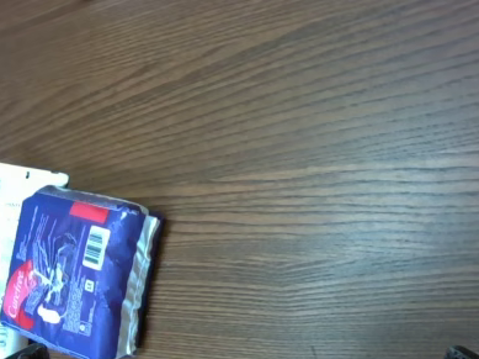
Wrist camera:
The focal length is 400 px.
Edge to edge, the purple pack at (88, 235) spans 125 mm.
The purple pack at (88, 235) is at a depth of 319 mm.
